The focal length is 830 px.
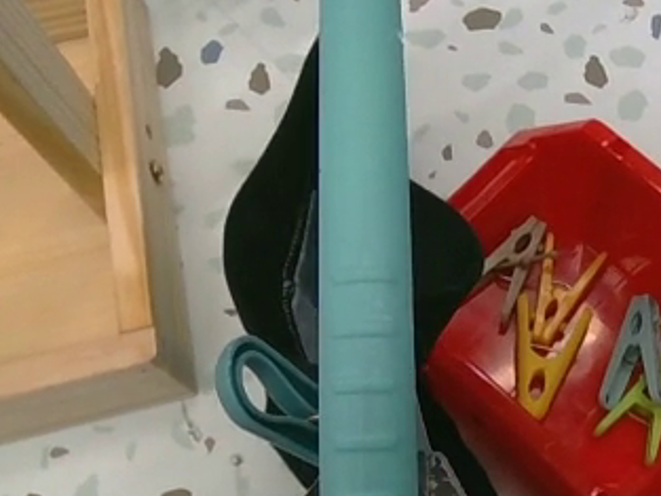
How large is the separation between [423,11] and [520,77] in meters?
0.070

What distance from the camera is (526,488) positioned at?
0.343m

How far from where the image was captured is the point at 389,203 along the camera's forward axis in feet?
0.305

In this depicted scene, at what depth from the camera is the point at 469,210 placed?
36.4cm

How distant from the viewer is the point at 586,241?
379mm

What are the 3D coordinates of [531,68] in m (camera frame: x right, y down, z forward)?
(0.108, -0.096, 0.441)

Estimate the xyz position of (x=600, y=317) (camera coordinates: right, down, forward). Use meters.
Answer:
(0.124, 0.032, 0.366)

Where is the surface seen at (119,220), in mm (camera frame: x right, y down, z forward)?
(-91, -11, 378)

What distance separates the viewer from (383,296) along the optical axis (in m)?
0.089

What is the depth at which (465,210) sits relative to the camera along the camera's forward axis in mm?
364

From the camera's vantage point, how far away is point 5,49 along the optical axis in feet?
1.050

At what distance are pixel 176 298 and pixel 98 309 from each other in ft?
0.151

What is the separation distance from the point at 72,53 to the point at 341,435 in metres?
0.441

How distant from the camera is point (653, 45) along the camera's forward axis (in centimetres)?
43.5

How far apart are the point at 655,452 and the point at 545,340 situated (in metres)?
0.068

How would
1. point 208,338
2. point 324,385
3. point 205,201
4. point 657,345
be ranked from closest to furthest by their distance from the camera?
point 324,385 < point 657,345 < point 208,338 < point 205,201

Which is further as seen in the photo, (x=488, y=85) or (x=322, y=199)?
(x=488, y=85)

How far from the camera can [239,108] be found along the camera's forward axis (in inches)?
18.11

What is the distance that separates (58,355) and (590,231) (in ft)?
0.786

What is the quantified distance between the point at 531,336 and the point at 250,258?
0.602 ft

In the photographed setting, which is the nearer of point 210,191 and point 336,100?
point 336,100

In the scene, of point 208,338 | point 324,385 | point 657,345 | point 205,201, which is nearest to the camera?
point 324,385

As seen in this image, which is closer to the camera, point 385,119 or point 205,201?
point 385,119
